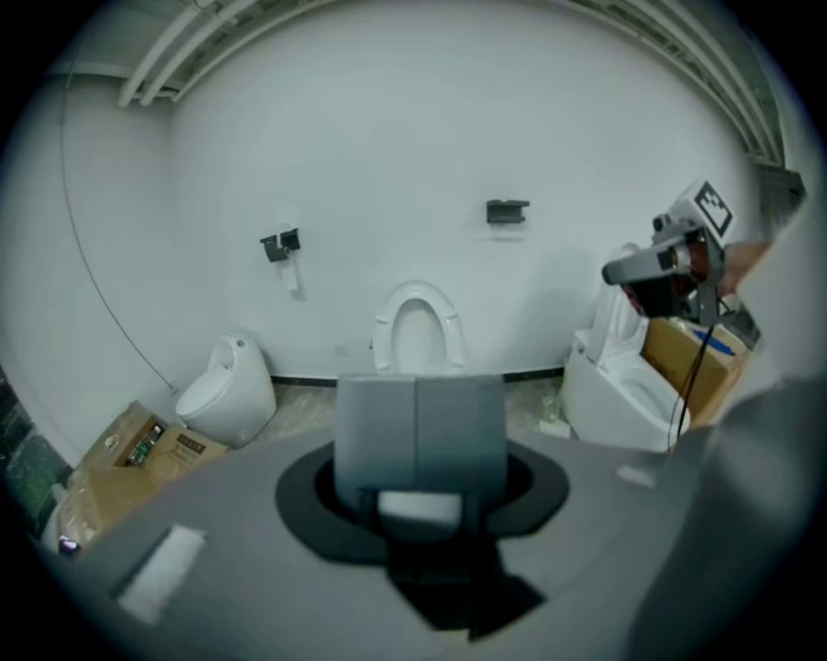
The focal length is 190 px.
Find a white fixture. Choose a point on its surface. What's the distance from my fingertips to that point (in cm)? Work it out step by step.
Where the fingertips would meet: at (428, 414), depth ~ 11.0 cm
White fixture: at (394, 345), depth ~ 73.2 cm
Ahead = object depth - fingertip depth = 73.2 - 11.0 = 62.2 cm
Right of the fingertips ~ -8.4 cm
Down from the fingertips ~ 2.5 cm
Straight-line distance = sqrt(ahead**2 + right**2 + down**2) = sqrt(62.2**2 + (-8.4)**2 + 2.5**2) = 62.8 cm
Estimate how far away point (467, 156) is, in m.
0.67
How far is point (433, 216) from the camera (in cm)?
80.7
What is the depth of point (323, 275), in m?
0.96
